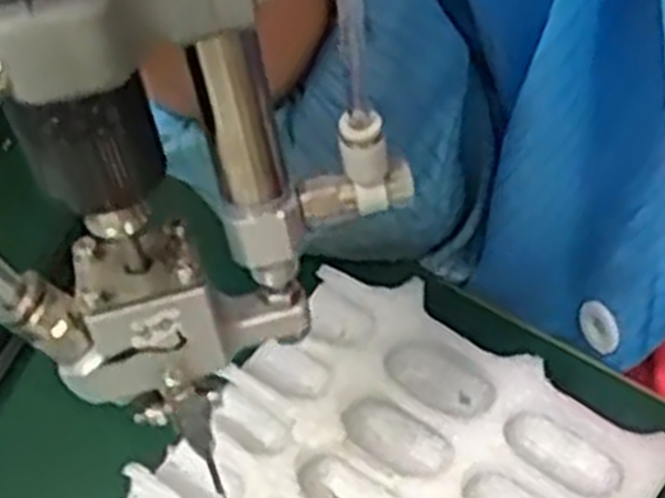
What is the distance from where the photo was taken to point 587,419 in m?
0.295

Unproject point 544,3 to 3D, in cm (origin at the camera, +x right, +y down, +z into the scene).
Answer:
(5.7, -6.5, 28.0)

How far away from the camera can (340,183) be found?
20.3 cm

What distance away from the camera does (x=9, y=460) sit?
0.337m

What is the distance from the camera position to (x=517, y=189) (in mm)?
306

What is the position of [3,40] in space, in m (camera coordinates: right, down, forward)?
(-0.045, -0.028, 0.153)

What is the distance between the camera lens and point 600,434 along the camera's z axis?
29.4 cm

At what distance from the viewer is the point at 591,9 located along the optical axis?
0.263m

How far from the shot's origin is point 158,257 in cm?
21.0

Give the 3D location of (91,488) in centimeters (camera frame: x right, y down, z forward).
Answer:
(-7.5, 7.5, 32.1)

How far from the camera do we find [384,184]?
7.97 inches

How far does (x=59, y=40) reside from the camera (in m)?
0.153
